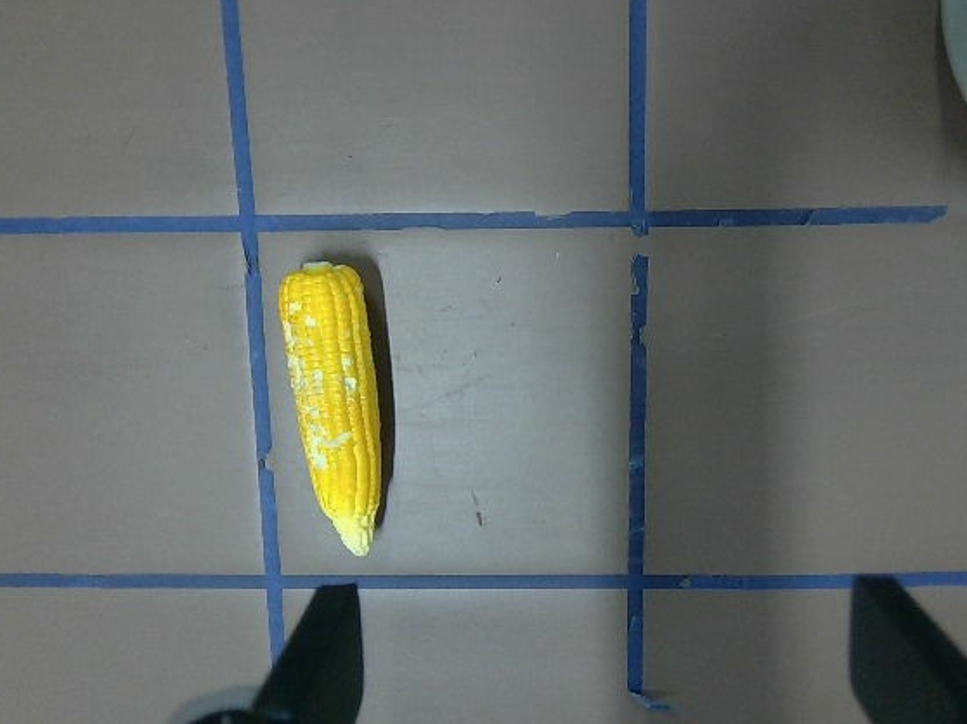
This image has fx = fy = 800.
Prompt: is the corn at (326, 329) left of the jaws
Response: Yes.

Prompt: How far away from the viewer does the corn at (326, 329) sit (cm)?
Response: Close to 46 cm.

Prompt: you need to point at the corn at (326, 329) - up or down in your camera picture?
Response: Head up to aim at the corn at (326, 329).

